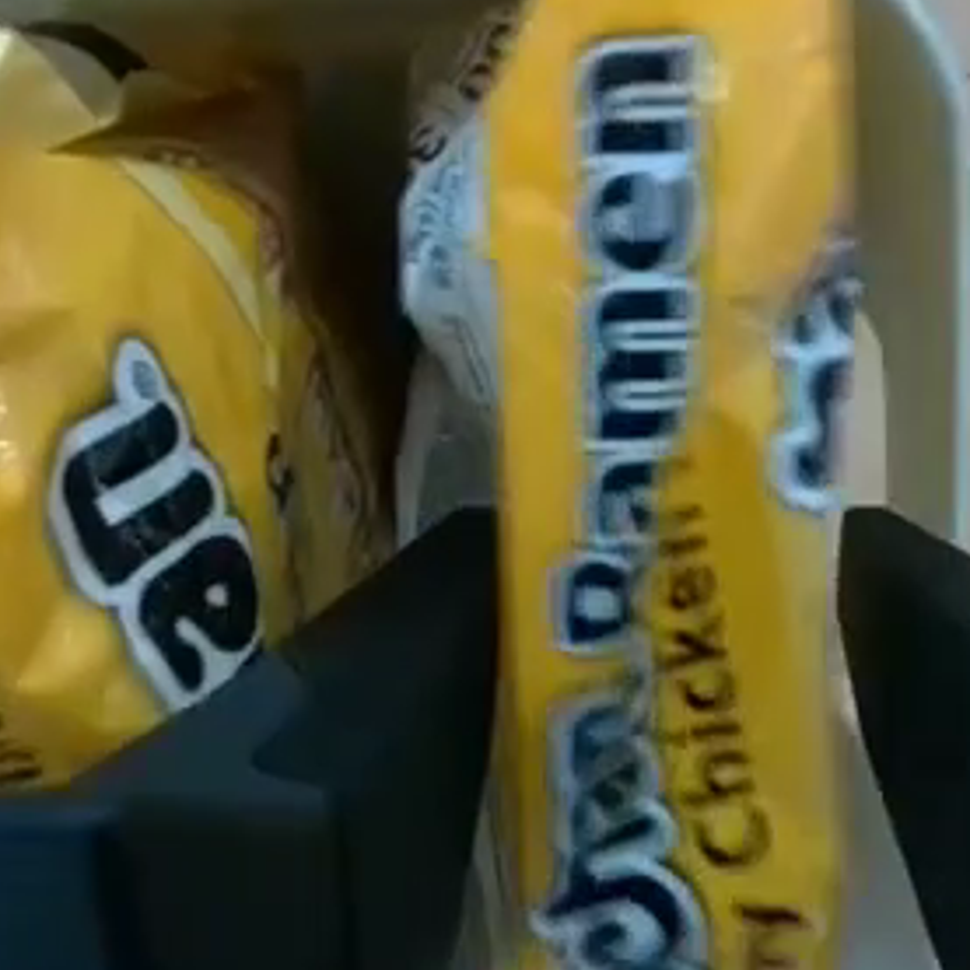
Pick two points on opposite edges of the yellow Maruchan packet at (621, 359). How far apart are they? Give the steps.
Real size ≈ 2.4 cm
Opposite edges: (496, 362), (846, 355)
Size in pixels = √((846 - 496)² + (362 - 355)²) = 350 px
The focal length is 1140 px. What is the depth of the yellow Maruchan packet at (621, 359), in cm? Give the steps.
Distance = focal length · real size / size in pixels = 1140 · 2.4 / 350 = 7.8 cm
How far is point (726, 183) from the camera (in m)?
0.074
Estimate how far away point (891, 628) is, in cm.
9.2
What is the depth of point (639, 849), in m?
0.083
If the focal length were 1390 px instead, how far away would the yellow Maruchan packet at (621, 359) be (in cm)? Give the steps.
Distance = focal length · real size / size in pixels = 1390 · 2.4 / 350 = 9.5 cm
